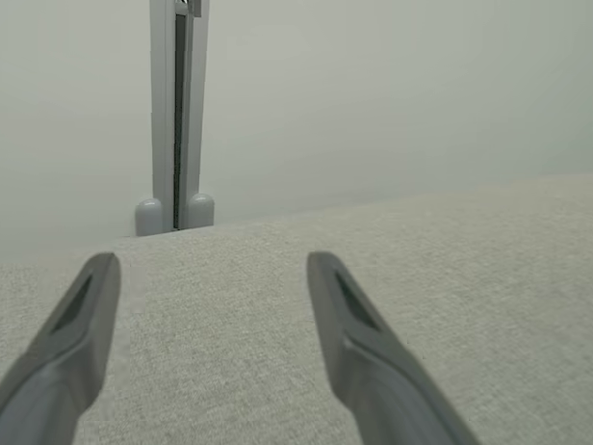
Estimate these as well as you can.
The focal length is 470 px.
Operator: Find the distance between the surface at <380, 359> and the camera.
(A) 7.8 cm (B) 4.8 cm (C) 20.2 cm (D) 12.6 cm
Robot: A
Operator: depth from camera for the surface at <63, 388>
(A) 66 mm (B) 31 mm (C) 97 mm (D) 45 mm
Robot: A
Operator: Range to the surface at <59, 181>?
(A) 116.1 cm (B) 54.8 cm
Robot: B
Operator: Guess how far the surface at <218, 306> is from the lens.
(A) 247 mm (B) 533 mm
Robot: A
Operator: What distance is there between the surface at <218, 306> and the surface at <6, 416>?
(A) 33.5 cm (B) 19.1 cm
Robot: B
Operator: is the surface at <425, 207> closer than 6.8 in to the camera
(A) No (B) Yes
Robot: A
